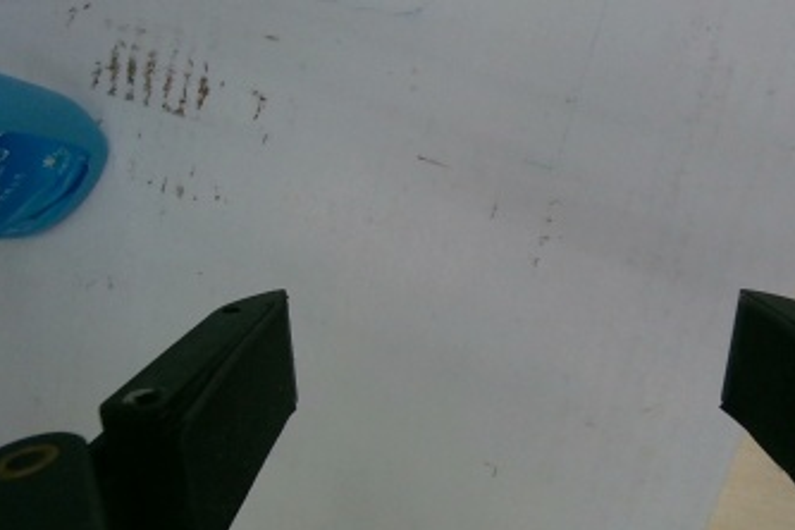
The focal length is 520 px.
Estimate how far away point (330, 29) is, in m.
0.262
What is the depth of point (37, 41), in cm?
29.1
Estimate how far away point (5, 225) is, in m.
0.264
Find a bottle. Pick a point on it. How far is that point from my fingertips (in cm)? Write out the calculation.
Where the fingertips would meet: pixel (501, 316), depth ≈ 11.2 cm
Bottle: pixel (20, 153), depth ≈ 24.1 cm
Ahead = object depth - fingertip depth = 24.1 - 11.2 = 12.9 cm
Right of the fingertips ≈ -21.5 cm
Down from the fingertips ≈ -6.8 cm
Total distance = √(ahead² + right² + down²) = √(12.9² + (-21.5)² + (-6.8)²) = 26.0 cm
